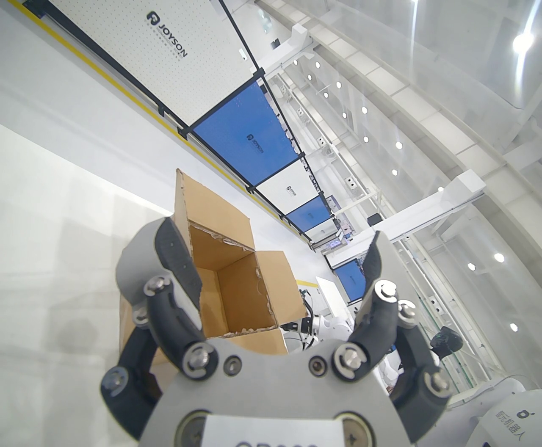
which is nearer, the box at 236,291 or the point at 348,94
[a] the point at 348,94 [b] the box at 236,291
[b] the box at 236,291
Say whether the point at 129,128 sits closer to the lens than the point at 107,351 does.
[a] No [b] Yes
[a] No
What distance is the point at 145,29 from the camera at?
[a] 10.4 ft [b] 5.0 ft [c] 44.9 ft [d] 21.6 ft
[b] 5.0 ft
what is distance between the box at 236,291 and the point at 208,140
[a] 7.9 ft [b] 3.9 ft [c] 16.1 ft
[a] 7.9 ft
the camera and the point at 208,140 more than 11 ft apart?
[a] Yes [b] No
[b] No
